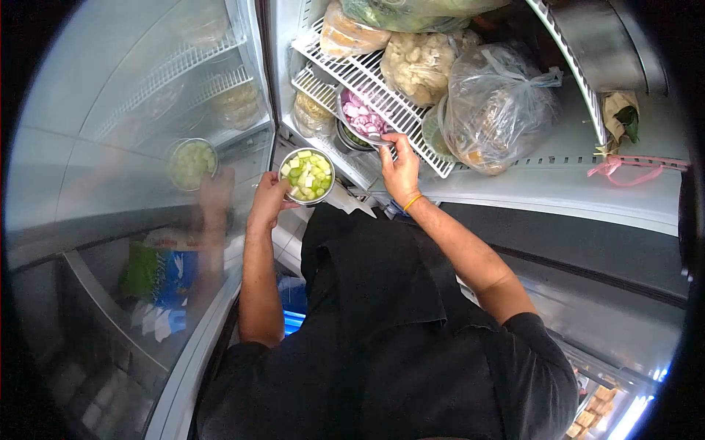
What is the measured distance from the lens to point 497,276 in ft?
1.075

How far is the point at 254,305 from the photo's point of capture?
1.195 ft

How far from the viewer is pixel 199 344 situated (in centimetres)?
22.0

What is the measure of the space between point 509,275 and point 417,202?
22.7cm

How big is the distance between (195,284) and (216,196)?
1.599 feet

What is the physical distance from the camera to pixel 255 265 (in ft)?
1.271

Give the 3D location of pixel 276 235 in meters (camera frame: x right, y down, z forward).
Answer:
(-0.466, 0.082, 1.348)

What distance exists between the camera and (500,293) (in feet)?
1.000

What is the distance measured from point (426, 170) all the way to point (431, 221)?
16.2 centimetres

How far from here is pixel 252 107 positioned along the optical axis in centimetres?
64.9

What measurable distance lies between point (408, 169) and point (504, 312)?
312mm

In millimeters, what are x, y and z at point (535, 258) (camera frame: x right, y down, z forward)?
(483, 95, 442)

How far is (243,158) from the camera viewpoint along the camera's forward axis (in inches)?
42.94

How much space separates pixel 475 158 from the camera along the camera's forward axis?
1.009 feet

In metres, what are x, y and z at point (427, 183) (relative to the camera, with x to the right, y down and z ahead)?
(0.182, -0.095, 0.517)

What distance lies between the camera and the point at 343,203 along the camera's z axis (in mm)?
1342

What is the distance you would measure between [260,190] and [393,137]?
28.6 centimetres
